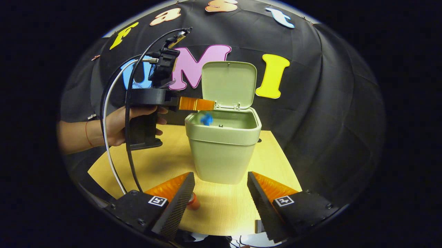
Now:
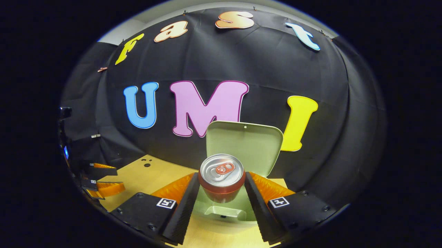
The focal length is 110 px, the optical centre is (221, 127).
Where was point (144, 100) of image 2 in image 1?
[142, 67]
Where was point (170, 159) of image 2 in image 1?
[165, 121]
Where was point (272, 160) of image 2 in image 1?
[252, 90]
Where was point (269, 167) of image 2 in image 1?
[251, 96]
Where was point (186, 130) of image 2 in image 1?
[181, 84]
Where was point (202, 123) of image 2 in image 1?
[195, 76]
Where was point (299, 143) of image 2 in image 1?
[278, 91]
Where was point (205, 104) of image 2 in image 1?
[197, 61]
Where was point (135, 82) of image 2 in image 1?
[133, 55]
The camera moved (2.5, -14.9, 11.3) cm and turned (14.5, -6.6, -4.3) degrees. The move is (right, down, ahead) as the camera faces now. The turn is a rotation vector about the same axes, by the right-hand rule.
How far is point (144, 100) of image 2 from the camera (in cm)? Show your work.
Same point in image 1: (142, 67)
Lens distortion: too large to triangulate
Depth ≈ 48.3 cm
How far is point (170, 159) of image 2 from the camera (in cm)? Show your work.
Same point in image 1: (165, 121)
Lens distortion: too large to triangulate
Depth ≈ 70.5 cm
